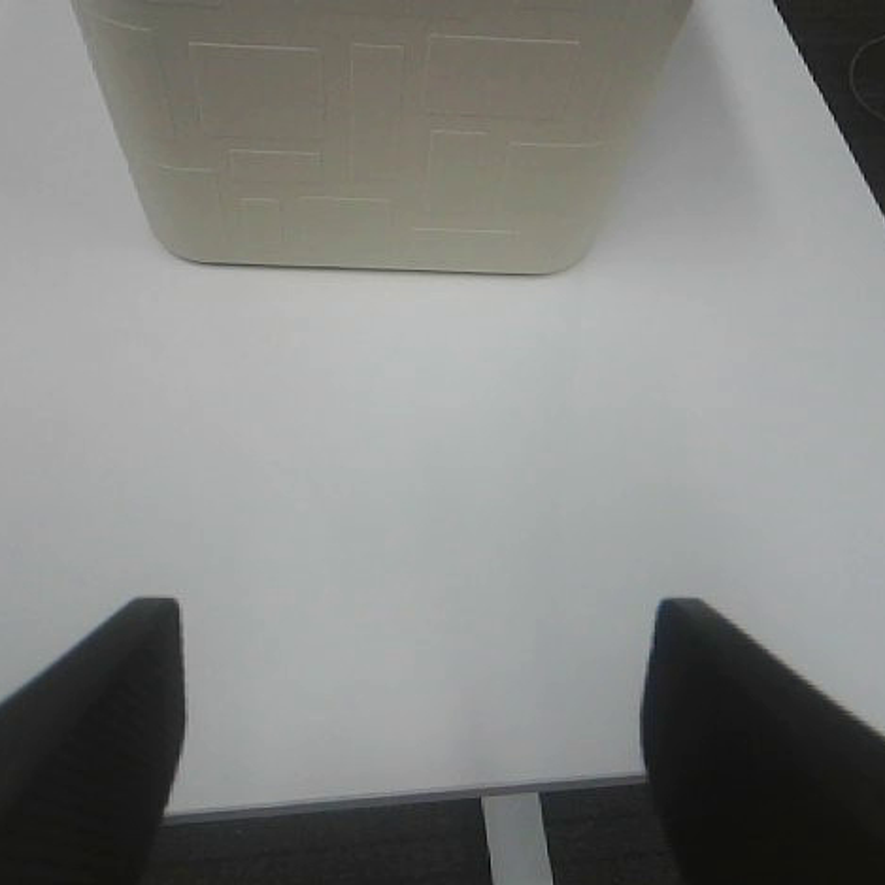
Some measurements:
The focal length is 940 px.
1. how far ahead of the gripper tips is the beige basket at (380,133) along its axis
approximately 26.5 cm
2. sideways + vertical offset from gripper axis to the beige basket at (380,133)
0.8 cm left, then 4.7 cm up
